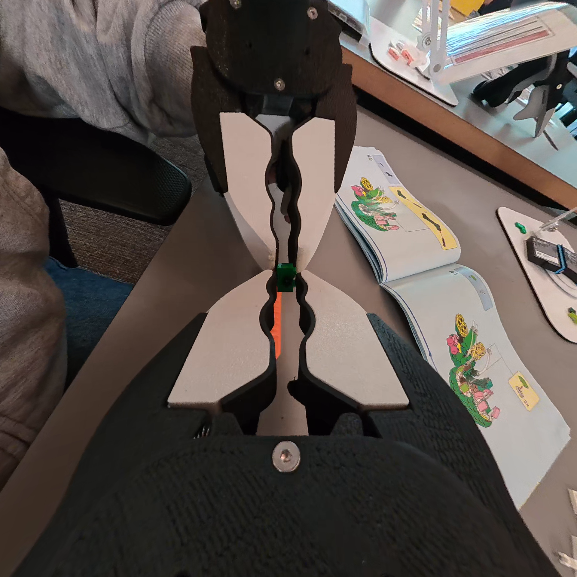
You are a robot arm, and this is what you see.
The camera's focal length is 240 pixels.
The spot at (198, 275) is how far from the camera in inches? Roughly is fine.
About 7 in

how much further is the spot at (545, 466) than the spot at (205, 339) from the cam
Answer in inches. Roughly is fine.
About 5 in

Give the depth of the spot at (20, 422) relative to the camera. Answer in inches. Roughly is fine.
About 7 in

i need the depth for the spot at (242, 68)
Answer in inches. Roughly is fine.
About 5 in

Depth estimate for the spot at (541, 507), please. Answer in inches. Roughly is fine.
About 7 in

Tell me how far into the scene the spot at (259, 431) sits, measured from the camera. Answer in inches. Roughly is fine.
About 6 in

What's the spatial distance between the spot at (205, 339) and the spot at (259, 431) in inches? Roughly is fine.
About 4 in

